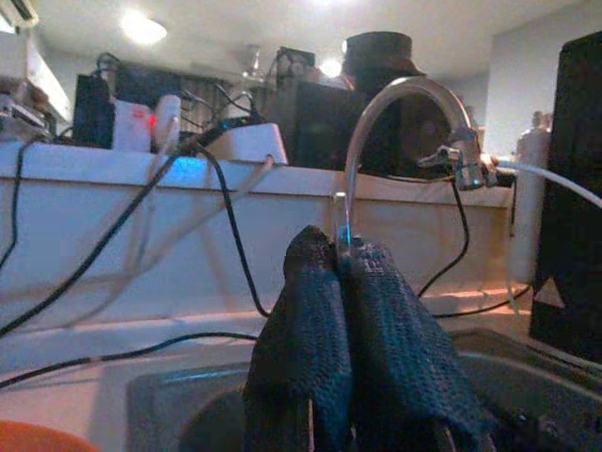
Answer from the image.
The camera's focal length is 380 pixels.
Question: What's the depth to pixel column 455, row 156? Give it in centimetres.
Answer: about 32.9 cm

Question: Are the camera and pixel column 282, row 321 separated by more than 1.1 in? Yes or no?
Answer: yes

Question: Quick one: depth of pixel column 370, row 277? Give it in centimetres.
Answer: about 7.5 cm

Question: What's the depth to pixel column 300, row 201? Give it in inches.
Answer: about 20.2 in

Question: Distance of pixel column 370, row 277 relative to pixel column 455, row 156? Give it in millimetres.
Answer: about 289 mm

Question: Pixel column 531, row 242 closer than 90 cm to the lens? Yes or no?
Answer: yes

